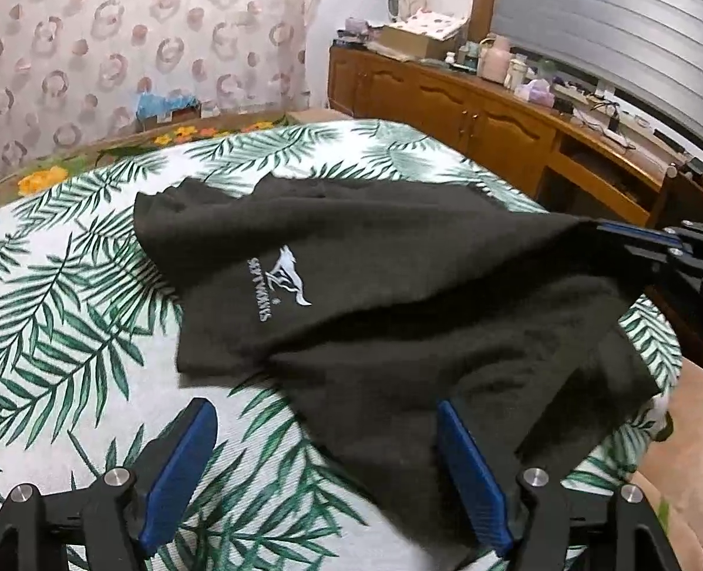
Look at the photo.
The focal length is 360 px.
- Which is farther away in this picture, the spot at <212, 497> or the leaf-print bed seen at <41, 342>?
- the leaf-print bed seen at <41, 342>
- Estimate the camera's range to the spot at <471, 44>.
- 1.50 meters
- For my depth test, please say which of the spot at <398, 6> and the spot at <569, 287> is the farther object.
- the spot at <398, 6>
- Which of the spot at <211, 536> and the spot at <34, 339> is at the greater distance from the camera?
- the spot at <34, 339>
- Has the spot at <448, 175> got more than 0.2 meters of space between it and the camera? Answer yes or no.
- yes
